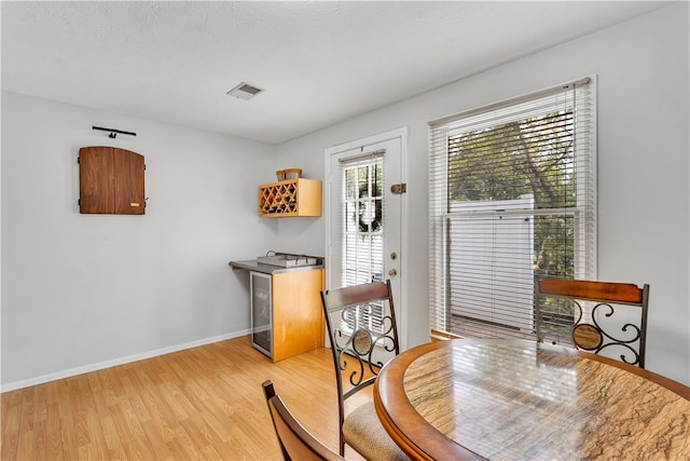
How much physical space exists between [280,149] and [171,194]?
4.74ft

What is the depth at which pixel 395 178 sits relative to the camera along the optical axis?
9.31 ft

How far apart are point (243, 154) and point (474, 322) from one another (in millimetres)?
3147

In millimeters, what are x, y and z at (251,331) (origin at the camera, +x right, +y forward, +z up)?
(-1035, 3619, -1124)

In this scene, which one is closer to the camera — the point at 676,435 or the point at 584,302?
the point at 676,435

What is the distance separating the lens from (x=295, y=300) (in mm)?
3352

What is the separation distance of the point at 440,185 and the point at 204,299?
2.81 meters

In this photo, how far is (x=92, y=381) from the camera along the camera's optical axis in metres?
2.76

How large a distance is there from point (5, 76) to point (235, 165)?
196 centimetres

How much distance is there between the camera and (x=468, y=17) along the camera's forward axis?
5.58 ft

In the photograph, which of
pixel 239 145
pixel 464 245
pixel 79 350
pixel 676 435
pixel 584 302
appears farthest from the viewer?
pixel 239 145

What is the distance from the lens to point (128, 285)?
316cm

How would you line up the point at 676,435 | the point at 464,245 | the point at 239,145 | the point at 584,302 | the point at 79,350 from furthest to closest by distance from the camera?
1. the point at 239,145
2. the point at 79,350
3. the point at 464,245
4. the point at 584,302
5. the point at 676,435

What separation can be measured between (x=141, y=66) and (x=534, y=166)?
8.69ft

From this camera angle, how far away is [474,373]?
1.20m

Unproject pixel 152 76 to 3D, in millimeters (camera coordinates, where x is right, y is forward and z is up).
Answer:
(-1376, 2332, 1102)

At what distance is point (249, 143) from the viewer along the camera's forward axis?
404 centimetres

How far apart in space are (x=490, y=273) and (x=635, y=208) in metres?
0.86

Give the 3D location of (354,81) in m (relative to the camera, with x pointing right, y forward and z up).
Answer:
(0.07, 2.43, 1.11)

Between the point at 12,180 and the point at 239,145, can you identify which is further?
the point at 239,145

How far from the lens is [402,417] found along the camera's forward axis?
0.91m

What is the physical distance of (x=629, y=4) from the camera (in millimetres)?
1616

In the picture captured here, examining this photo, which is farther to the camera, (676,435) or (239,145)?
(239,145)
